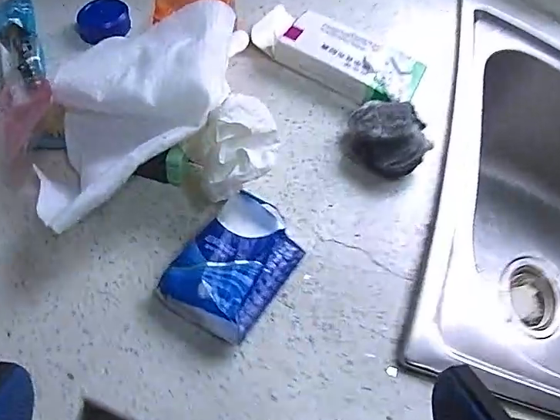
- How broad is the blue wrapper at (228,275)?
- 0.053 m
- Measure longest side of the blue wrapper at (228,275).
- 0.078 m
